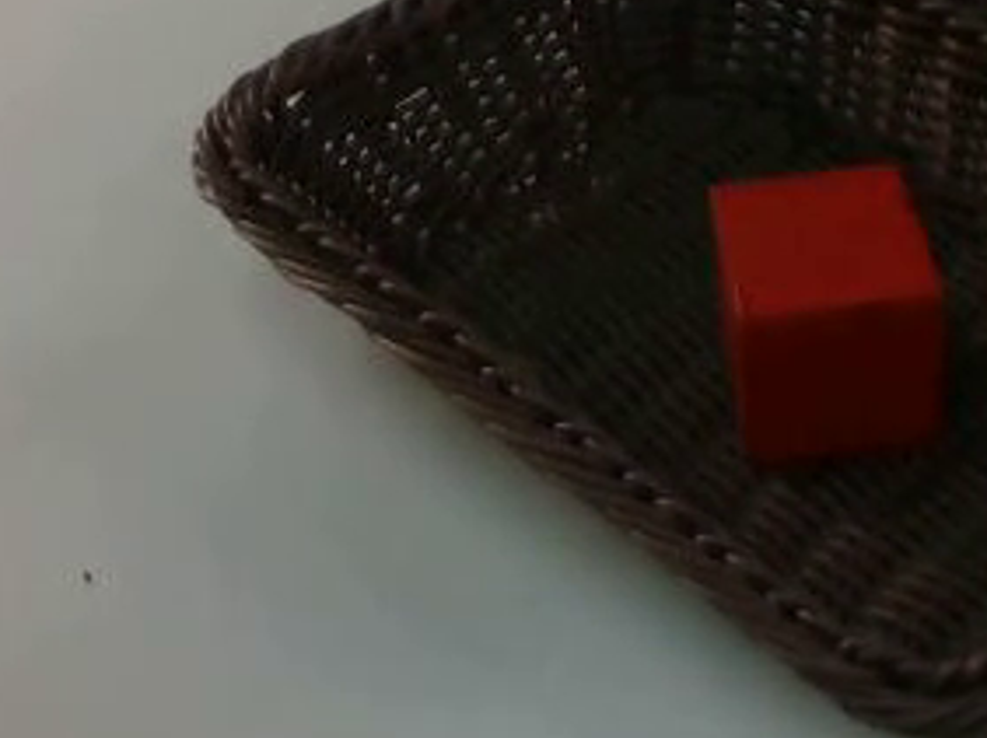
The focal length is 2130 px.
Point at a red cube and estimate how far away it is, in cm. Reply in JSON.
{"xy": [834, 320], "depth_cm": 49.6}
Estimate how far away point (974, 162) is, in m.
0.577
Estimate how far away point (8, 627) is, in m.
0.522
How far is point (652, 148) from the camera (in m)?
0.614
